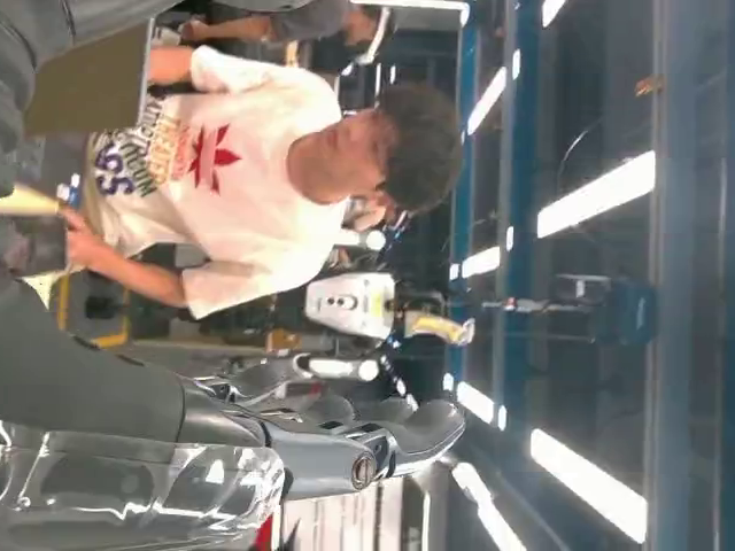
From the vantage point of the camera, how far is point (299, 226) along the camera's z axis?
94.8cm

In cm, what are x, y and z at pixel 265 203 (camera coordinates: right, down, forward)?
(-19.3, -13.6, 93.4)

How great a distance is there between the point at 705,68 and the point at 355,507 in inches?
256.05

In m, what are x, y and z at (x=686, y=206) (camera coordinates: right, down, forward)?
(1.421, -0.311, 2.277)

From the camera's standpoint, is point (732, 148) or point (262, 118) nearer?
point (262, 118)

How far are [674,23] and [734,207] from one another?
3.053ft

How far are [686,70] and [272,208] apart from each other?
2.274 meters

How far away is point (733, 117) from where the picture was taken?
2017 millimetres

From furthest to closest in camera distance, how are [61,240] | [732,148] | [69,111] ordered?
[732,148] → [61,240] → [69,111]

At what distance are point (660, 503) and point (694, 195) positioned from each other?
4.494 feet

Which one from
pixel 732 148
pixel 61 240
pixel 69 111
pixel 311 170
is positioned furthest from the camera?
pixel 732 148

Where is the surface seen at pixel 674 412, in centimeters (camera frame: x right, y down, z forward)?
(134.4, 60.3, 222.2)

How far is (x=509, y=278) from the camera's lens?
440.1 cm

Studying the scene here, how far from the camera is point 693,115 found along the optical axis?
230.2 cm

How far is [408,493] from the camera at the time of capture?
6.937m

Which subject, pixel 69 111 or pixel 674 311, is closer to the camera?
pixel 69 111

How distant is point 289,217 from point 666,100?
2.132m

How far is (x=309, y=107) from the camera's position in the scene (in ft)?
3.114

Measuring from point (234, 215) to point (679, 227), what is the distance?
6.925 ft

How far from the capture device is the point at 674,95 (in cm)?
230.3

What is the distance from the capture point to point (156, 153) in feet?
3.037

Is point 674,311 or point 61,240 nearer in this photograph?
point 61,240

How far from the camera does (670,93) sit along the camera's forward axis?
7.553 ft
